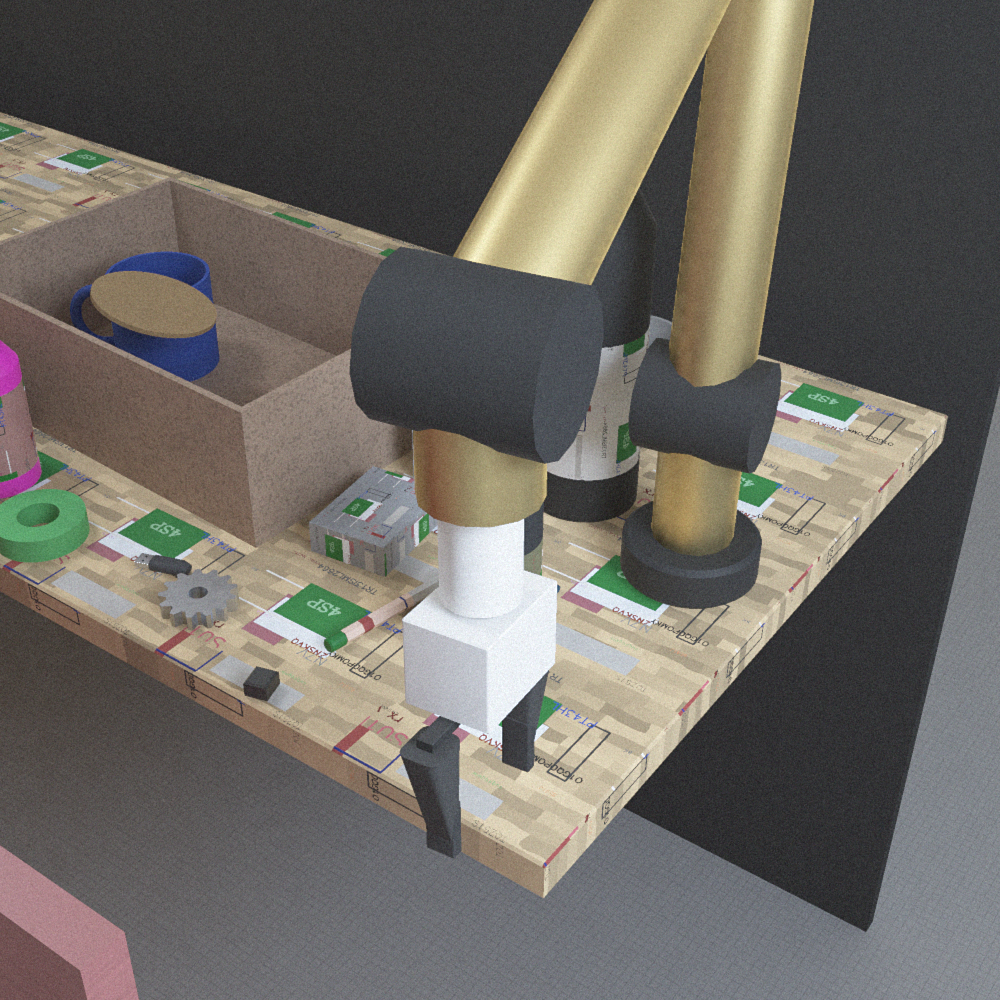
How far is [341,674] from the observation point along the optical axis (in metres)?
0.976

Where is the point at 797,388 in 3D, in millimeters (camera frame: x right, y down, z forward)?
(270, -101, 1302)

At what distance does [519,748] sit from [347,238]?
36.03 inches

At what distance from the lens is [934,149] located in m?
1.262

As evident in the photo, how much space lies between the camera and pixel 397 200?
1.669m

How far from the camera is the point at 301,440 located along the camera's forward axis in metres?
1.091

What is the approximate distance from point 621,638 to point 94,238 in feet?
2.170

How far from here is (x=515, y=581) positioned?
0.667m

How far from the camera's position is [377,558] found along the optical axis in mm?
1059

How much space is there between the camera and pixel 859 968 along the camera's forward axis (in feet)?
5.671

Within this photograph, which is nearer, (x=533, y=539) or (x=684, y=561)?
(x=533, y=539)

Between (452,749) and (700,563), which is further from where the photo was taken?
(700,563)

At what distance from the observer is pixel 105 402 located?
1.141 metres

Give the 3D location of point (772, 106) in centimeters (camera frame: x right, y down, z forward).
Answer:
(16.6, -24.0, 87.4)

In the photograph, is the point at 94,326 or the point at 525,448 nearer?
the point at 525,448

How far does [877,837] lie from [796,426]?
0.663 meters

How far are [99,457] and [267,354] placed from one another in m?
0.216

